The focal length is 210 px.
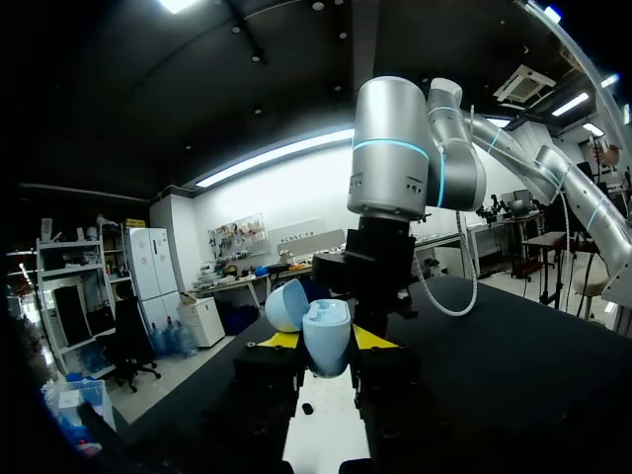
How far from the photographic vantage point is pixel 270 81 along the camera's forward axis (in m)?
2.10

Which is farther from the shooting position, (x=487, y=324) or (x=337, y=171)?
(x=337, y=171)

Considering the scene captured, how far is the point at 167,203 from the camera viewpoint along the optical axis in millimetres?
2841

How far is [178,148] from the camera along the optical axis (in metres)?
2.68

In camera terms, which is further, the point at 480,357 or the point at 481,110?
the point at 481,110

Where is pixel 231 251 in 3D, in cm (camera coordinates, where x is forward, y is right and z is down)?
(330.0, -170.4, 4.8)

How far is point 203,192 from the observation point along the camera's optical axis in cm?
343.0

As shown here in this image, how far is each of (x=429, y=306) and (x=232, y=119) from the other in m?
3.59

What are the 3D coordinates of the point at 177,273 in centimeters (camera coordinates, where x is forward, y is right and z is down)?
(279.0, -257.4, 41.1)

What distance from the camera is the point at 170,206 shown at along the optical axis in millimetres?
2829

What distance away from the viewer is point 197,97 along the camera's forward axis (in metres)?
1.86

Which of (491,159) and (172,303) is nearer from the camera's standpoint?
(172,303)

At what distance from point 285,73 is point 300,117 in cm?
84.8

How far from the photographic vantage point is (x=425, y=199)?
21.9cm

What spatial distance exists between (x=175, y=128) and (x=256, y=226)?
225.2 cm

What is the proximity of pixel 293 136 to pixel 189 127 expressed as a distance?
1.80 m

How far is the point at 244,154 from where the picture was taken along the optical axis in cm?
283.2

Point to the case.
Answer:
(326, 335)
